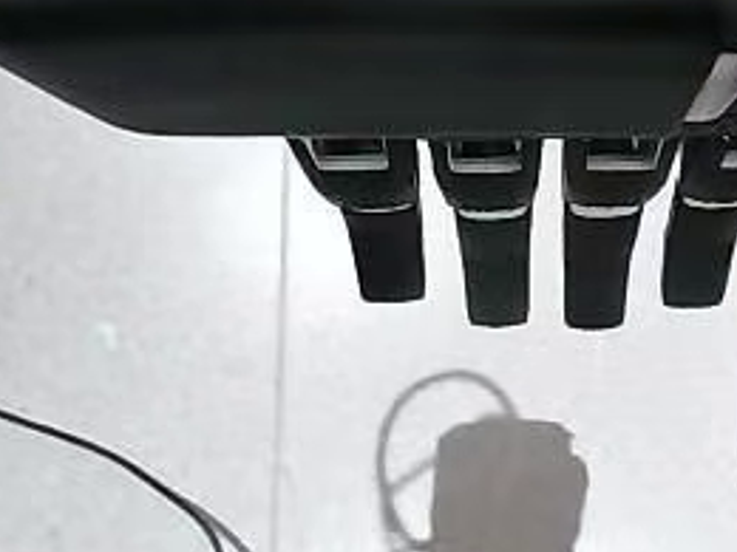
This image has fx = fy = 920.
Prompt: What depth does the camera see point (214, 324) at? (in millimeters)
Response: 602 millimeters, roughly.

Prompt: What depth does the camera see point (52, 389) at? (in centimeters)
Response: 59.9 centimeters.

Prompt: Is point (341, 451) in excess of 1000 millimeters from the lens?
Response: No

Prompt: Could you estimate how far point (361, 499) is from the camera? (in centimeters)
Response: I'd say 54.2 centimeters.

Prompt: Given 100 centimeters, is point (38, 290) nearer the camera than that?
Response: Yes

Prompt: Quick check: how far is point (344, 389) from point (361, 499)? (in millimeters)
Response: Roughly 70 millimeters in a straight line.

